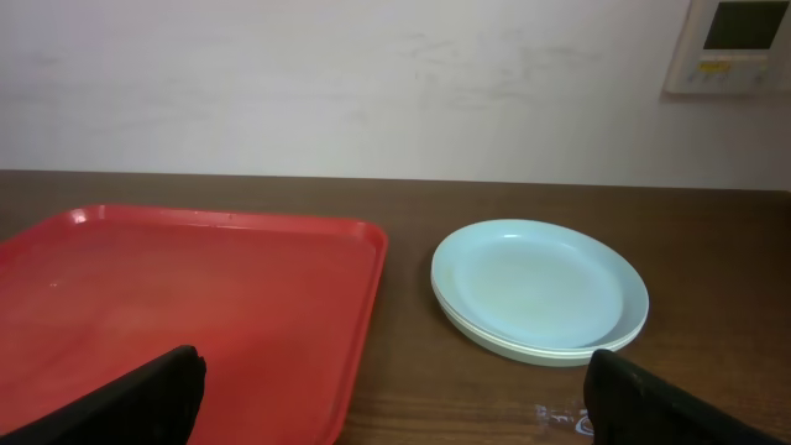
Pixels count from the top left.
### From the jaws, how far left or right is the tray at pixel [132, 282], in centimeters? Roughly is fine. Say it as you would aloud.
Twenty-six centimetres left.

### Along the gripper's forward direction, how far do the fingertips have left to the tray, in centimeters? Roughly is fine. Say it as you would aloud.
Twenty-six centimetres.

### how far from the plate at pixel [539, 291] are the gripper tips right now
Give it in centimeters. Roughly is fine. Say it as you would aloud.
Thirty-two centimetres.

